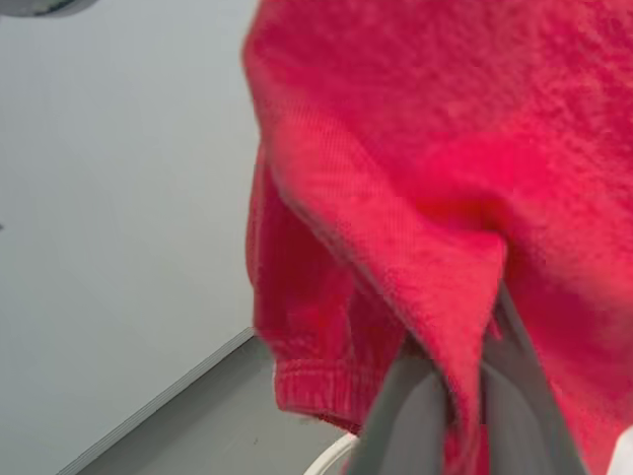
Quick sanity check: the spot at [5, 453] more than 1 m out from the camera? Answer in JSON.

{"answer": false}

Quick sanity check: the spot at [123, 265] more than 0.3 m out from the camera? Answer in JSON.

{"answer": true}

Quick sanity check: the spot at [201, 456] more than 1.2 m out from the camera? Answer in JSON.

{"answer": false}

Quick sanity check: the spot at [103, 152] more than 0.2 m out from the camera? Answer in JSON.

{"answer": true}

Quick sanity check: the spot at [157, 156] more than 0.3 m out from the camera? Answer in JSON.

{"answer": true}

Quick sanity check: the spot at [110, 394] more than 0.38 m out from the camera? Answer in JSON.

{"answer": true}

